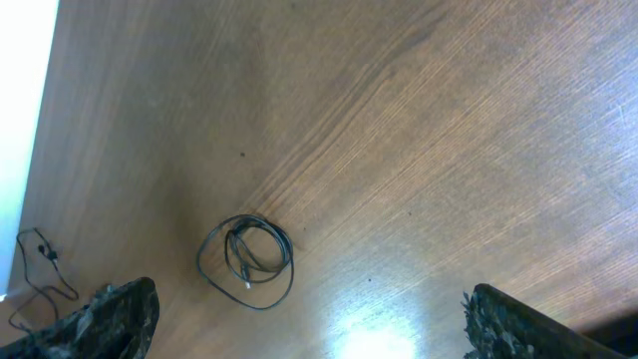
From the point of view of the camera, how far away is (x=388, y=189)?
1.121 feet

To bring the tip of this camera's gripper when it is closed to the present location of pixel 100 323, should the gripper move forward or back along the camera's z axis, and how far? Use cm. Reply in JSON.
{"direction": "back", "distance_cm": 2.5}

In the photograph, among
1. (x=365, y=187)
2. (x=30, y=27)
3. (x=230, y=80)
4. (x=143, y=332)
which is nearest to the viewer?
(x=143, y=332)

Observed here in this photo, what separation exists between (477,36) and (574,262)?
0.222 m

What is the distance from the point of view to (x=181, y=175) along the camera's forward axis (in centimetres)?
45.8

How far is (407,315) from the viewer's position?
38.5cm

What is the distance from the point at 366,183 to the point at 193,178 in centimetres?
24.6

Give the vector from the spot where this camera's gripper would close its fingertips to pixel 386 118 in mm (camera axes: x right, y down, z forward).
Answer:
(69, -94, 223)

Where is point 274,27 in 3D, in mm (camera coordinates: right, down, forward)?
(-43, -156, 333)

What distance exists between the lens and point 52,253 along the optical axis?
2.297 ft

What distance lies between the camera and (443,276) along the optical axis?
349 mm

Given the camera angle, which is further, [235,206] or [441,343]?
[235,206]

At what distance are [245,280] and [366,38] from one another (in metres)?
0.363

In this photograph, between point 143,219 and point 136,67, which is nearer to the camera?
point 136,67

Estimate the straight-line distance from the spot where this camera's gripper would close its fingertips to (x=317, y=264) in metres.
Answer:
0.327

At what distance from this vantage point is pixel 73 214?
615mm

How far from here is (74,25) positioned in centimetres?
44.9

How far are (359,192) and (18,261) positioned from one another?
0.914m

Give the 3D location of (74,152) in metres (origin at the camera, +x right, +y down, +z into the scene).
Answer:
(-0.413, -0.046, 0.547)

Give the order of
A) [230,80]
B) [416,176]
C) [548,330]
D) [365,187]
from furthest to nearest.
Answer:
[230,80] → [365,187] → [416,176] → [548,330]

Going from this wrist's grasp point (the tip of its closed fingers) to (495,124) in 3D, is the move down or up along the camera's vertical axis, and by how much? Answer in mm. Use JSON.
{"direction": "up", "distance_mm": 83}

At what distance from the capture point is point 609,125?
0.250 meters

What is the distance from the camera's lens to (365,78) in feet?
1.027

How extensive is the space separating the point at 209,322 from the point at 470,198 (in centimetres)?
46.6

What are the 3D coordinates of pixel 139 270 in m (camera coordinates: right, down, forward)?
(-0.323, 0.167, 0.585)

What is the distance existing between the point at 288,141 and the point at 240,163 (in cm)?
7.8

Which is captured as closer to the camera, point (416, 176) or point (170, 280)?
point (416, 176)
